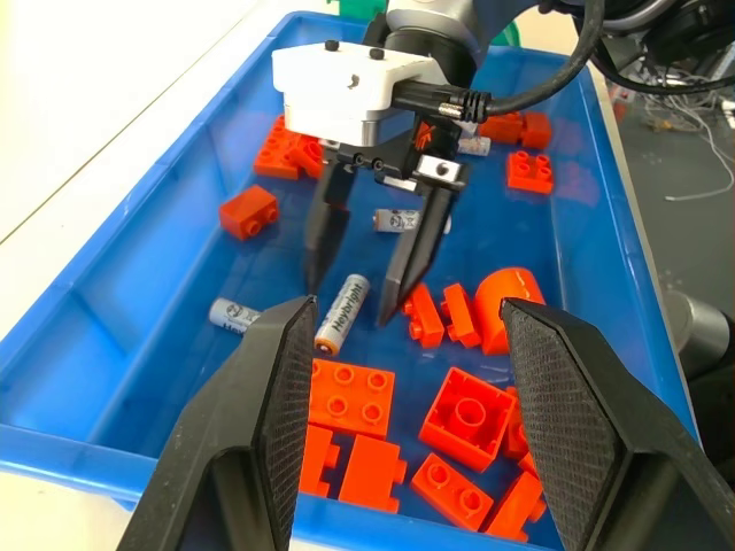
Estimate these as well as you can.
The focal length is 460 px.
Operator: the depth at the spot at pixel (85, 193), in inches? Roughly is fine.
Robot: about 11 inches
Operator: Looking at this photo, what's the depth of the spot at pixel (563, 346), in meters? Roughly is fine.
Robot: about 0.07 meters
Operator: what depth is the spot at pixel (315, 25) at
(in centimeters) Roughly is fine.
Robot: about 35 centimeters
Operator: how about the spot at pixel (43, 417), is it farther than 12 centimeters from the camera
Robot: yep
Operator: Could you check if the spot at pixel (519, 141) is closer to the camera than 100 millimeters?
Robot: nope
